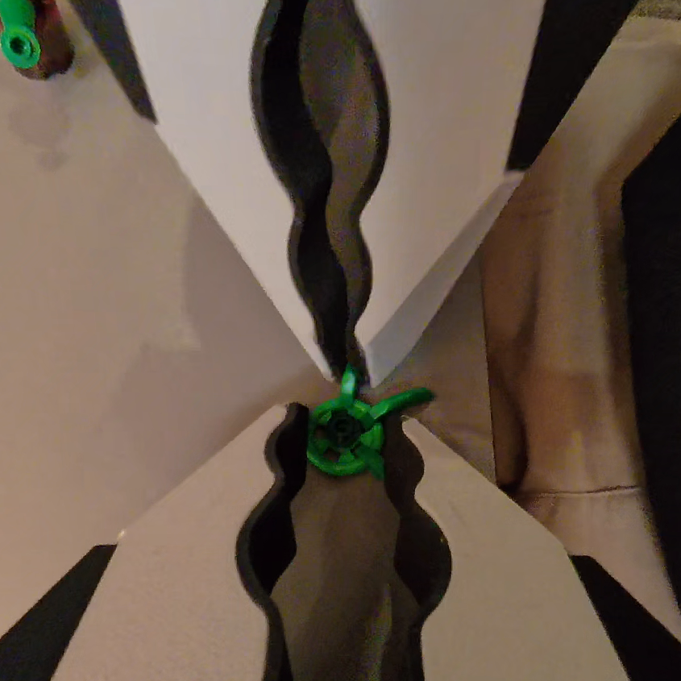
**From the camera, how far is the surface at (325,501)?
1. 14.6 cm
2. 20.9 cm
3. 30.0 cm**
1. 14.6 cm

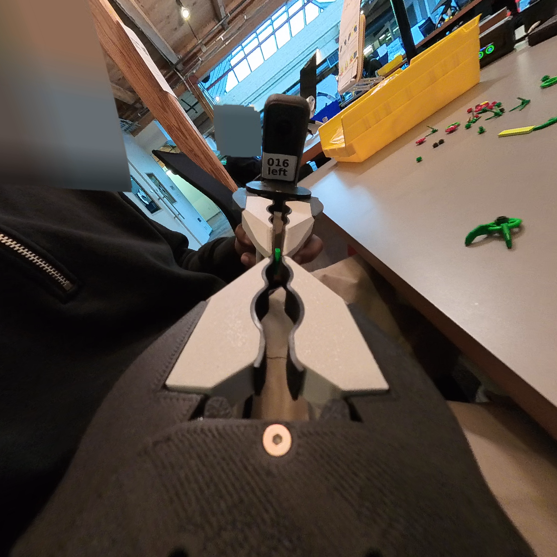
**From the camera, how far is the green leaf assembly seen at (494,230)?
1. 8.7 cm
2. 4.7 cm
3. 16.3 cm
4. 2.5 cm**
3. 16.3 cm

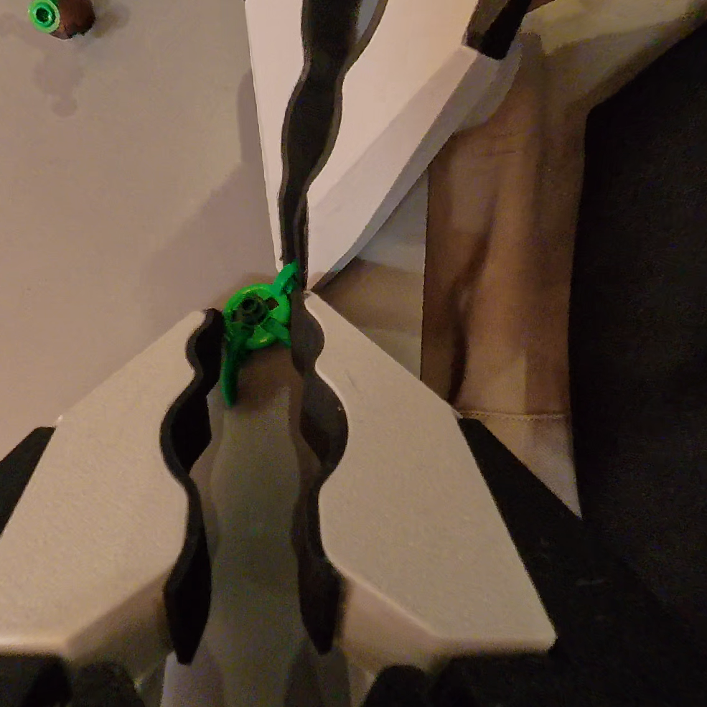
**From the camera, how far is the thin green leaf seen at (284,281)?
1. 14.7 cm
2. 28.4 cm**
1. 14.7 cm

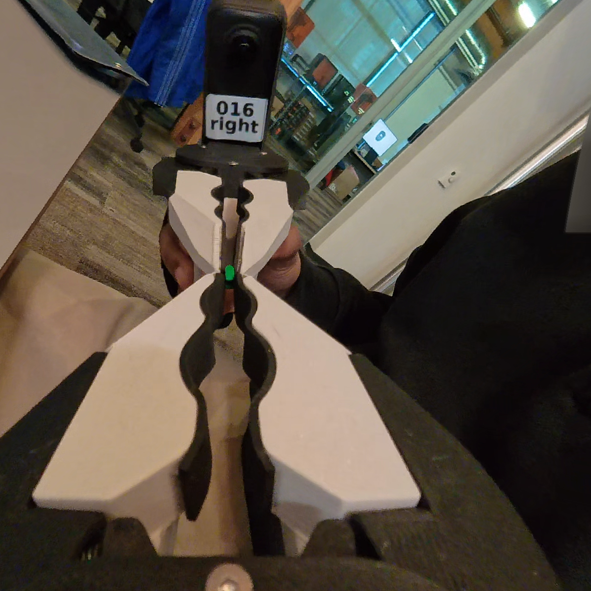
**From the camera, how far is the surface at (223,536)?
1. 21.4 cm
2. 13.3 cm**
1. 21.4 cm

